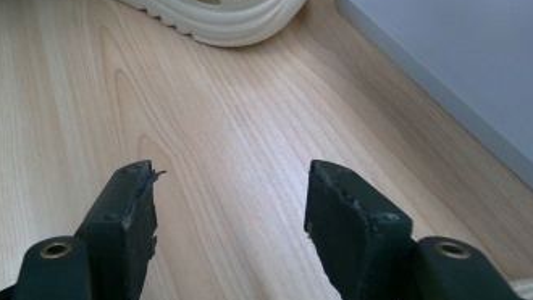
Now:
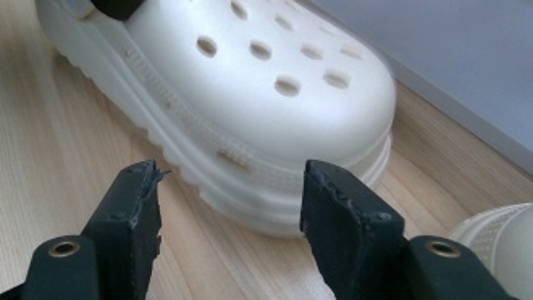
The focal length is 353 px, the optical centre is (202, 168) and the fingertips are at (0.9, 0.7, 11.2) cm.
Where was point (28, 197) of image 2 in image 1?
[27, 191]
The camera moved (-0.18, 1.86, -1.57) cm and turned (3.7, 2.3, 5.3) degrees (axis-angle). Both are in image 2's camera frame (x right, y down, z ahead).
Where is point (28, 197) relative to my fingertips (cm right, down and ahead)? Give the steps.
In image 1: (27, 191)
Lens distortion: small
Without the rotation = (27, 191) rotated by (-3.7, -2.3, -5.3) degrees = (12, 232)
Disparity in y = 232 - 197 = 35 px
Pixels from centre = 232 - 168 = 64 px
Depth = (focal length × move down - pixels from centre × move ahead) / disparity = (353 × 1.86 - 64 × (-1.57)) / 35 = (656.58 - (-100.48)) / 35 = 757.06 / 35 = 21.6 cm
Right of the camera ≈ -10.8 cm
Down from the camera ≈ 1.8 cm
Offset = (right, down, depth) - fingertips = (-10.8, 1.8, 21.6) - (0.9, 0.7, 11.2) = (-11.7, 1.1, 10.4) cm
Would the fingertips close on that exact spot? no
